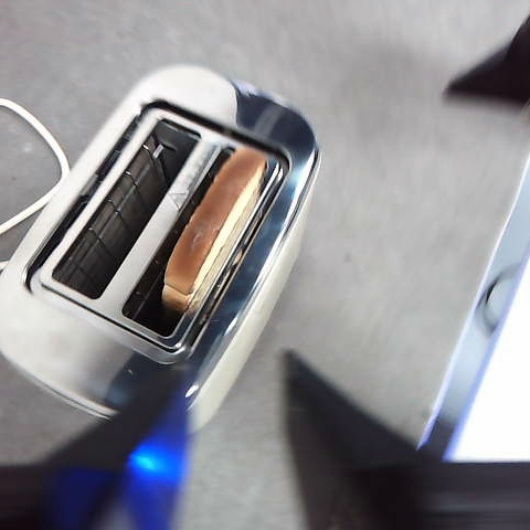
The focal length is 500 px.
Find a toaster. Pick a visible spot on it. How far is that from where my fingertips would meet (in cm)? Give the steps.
Where the fingertips would meet: at (236, 367), depth ≈ 13.3 cm
Toaster: at (80, 319), depth ≈ 32.0 cm
Forward = object depth - fingertip depth = 32.0 - 13.3 = 18.7 cm
Right of the fingertips ≈ -10.0 cm
Down from the fingertips ≈ 0.8 cm
Straight-line distance = sqrt(forward^2 + right^2 + down^2) = sqrt(18.7^2 + (-10.0)^2 + 0.8^2) = 21.2 cm
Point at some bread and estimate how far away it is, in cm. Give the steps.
Location: (220, 218)
Opposite edges: (170, 307), (256, 150)
Apparent size = sqrt((256 - 170)^2 + (307 - 150)^2) = 179 px
Physical size ≈ 11.9 cm
Distance from the camera = focal length * physical size / apparent size = 500 * 11.9 / 179 = 33.2 cm
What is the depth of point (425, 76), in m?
0.604
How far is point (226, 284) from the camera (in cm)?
32.3
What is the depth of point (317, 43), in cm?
62.9
